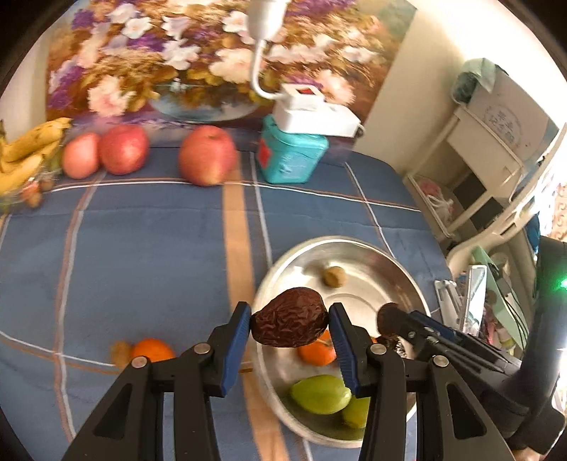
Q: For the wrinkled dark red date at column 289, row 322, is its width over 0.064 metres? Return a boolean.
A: False
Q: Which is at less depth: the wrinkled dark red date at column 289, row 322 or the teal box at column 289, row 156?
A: The wrinkled dark red date.
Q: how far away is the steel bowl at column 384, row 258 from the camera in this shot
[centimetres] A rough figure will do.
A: 26 centimetres.
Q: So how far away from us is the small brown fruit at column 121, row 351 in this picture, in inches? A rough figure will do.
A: 5 inches.
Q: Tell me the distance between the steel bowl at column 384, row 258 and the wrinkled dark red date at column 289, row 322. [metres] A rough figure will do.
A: 0.20 metres.
